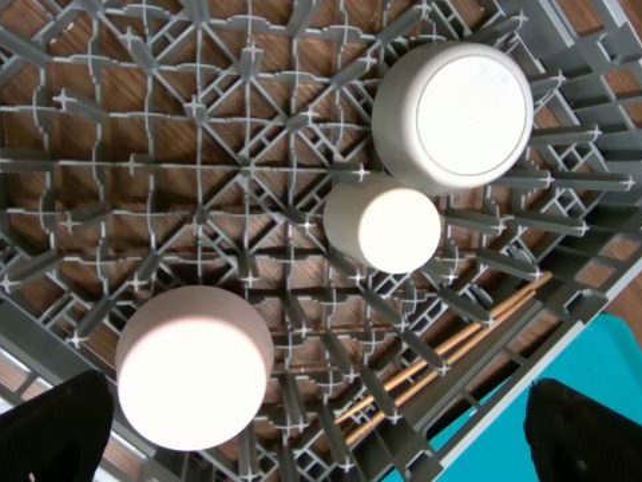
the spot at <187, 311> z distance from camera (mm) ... 302
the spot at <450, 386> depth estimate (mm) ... 397
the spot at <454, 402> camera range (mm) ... 388
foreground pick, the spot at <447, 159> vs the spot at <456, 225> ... spot at <447, 159>
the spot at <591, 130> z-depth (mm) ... 347
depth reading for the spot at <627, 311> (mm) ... 478
